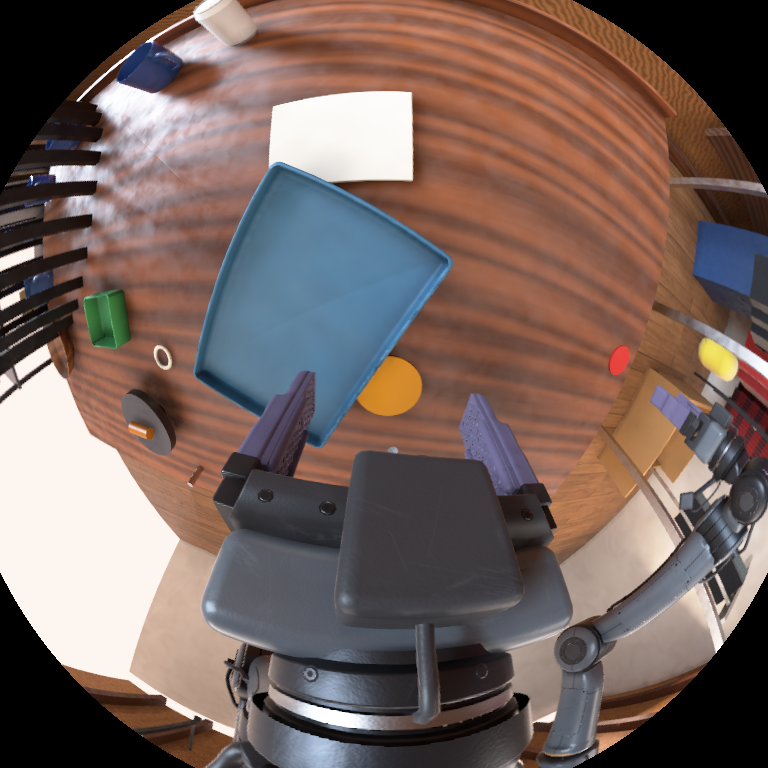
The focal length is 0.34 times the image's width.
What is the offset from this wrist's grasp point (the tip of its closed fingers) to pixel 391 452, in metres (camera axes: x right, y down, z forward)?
(-0.003, 0.005, -0.099)

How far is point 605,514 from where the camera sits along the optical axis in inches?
88.10

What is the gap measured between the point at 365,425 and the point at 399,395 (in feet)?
0.267

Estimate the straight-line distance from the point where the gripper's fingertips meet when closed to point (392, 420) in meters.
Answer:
0.257

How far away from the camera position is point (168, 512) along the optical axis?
2.409m

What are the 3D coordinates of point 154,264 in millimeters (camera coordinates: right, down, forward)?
(-384, -200, 276)

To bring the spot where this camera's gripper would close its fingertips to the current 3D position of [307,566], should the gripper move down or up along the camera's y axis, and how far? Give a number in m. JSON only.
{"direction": "down", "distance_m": 0.030}

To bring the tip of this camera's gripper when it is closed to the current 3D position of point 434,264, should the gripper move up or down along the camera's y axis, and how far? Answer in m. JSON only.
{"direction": "up", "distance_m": 0.137}

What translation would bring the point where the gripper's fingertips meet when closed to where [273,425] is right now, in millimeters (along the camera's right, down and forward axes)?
(-51, 6, -57)

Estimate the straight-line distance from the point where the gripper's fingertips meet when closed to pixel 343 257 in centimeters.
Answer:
17.7

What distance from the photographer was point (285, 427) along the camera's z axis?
0.103 m

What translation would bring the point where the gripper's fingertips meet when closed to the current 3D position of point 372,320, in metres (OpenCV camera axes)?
(-0.018, -0.082, 0.124)

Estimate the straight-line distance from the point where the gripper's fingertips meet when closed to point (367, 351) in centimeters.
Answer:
15.2

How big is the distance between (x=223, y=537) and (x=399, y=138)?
3.879 meters

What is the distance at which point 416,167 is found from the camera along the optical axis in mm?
232

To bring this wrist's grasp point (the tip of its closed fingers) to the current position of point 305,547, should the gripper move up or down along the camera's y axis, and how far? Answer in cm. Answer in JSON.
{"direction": "down", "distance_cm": 2.8}

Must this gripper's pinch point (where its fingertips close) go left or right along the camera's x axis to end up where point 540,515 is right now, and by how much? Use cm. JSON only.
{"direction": "right", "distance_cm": 4.6}

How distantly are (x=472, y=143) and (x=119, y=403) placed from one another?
0.910 m

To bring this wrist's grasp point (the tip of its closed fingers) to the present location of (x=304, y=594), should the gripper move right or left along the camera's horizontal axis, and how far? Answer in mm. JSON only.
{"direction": "left", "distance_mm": 22}

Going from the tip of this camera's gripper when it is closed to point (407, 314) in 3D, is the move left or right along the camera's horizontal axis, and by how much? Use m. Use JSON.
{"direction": "right", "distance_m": 0.021}
